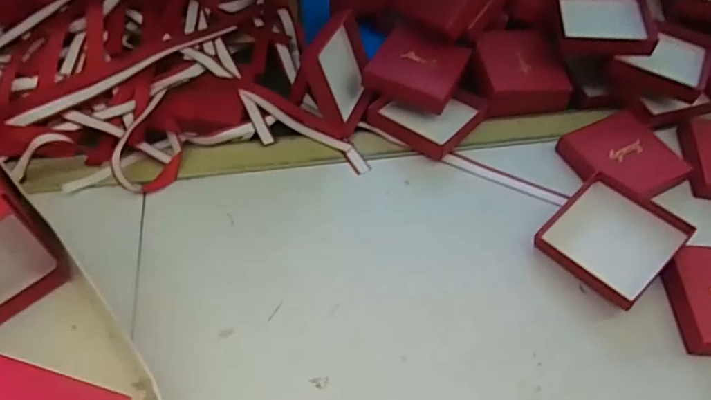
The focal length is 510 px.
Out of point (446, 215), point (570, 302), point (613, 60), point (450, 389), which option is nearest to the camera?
point (450, 389)

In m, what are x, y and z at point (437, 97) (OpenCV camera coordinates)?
(0.083, -0.103, 0.519)

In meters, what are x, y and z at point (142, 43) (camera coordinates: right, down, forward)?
(-0.230, -0.168, 0.554)

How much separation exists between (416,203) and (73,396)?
0.336 m

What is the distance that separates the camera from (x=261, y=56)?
0.568 metres

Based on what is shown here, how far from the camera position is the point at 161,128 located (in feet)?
1.665

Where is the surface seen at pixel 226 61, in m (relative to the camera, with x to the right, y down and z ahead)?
(-0.139, -0.149, 0.555)

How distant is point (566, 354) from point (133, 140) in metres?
0.429

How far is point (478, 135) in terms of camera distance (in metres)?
0.540

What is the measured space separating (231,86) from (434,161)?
0.225m

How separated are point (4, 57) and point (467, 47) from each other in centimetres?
47.1

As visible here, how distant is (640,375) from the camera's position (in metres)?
0.397

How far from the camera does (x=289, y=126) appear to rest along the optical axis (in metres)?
0.527

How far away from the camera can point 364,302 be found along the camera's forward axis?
0.427m

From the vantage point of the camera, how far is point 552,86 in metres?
0.531

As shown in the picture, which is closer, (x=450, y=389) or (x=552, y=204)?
(x=450, y=389)

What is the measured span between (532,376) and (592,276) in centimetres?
9.6

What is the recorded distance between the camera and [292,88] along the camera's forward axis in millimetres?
568

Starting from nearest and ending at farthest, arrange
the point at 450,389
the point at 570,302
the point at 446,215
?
the point at 450,389, the point at 570,302, the point at 446,215

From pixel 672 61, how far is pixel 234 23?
498mm

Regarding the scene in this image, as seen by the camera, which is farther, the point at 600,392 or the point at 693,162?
the point at 693,162

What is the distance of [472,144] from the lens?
0.539 metres

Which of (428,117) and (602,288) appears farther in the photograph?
(428,117)
